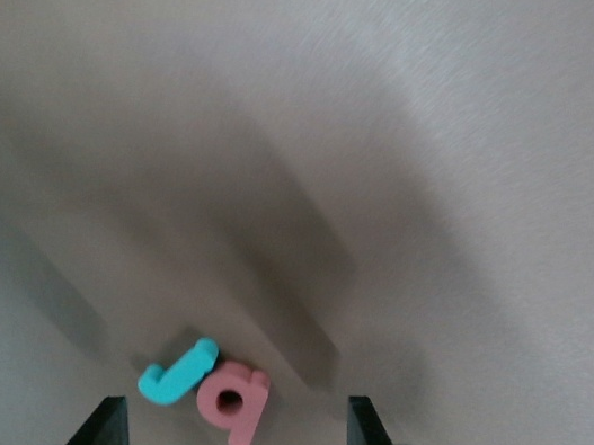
true width of the pink letter @ x=232, y=395: 1.0 inches
depth to the pink letter @ x=232, y=395: 6.5 inches
